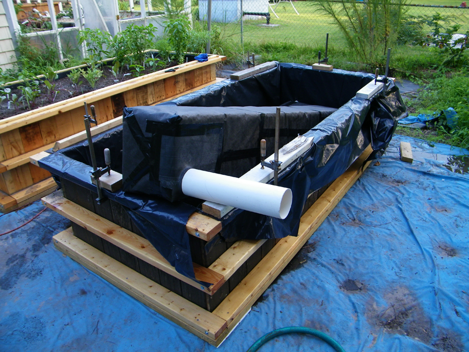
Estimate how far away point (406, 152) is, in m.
3.221
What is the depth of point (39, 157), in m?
2.053
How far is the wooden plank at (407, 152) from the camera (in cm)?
324.0
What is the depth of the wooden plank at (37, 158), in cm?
207.3
